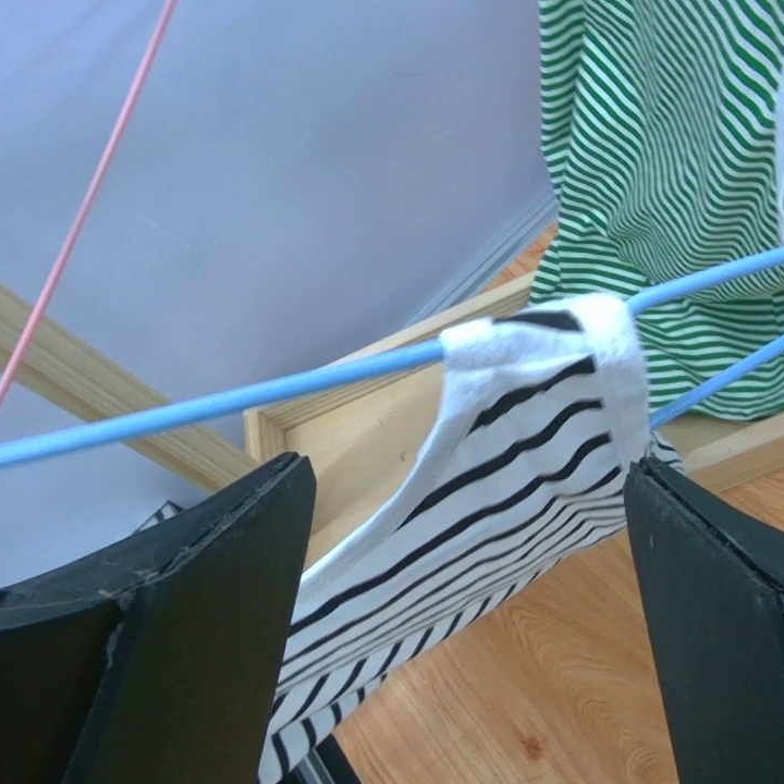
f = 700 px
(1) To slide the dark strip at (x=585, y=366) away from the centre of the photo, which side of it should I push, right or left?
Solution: left
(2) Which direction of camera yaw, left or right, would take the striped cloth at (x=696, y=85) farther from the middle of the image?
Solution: left
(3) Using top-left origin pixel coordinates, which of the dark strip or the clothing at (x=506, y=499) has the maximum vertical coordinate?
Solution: the clothing
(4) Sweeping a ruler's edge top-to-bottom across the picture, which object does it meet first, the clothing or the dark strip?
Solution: the dark strip
